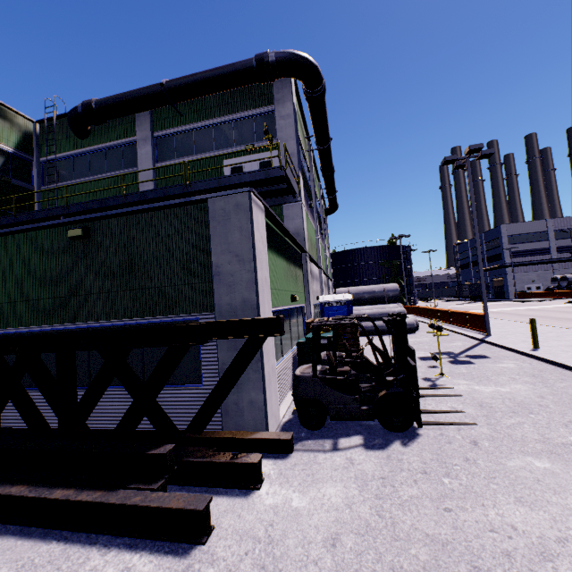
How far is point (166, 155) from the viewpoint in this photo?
15.9 metres

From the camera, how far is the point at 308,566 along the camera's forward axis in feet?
9.66

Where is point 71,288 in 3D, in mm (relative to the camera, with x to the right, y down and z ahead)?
(-5261, 55, 7000)

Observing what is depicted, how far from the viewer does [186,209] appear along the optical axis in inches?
253

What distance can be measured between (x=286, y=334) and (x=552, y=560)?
7268 millimetres

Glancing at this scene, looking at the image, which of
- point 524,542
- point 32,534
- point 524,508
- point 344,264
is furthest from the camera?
point 344,264

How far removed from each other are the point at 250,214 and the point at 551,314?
3146 centimetres

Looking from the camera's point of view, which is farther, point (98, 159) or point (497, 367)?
point (98, 159)

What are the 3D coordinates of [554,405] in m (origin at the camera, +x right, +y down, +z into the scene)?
(5.93, 2.64, 6.32)

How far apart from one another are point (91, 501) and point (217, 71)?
16277 mm

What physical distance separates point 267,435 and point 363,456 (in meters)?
1.72

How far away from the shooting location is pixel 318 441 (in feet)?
18.1

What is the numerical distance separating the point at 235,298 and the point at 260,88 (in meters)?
13.8

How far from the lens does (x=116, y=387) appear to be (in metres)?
6.67

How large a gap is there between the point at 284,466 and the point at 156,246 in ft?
17.1

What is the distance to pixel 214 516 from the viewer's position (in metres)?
3.77

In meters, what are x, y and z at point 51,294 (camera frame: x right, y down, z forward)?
(-5.84, 0.21, 7.12)

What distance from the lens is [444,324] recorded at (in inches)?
850

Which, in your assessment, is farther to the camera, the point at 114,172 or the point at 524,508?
the point at 114,172

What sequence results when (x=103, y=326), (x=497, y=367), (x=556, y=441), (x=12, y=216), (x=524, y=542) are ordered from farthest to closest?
(x=12, y=216), (x=497, y=367), (x=103, y=326), (x=556, y=441), (x=524, y=542)

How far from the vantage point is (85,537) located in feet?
11.7

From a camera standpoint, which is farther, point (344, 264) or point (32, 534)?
point (344, 264)

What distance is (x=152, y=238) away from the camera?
21.6ft
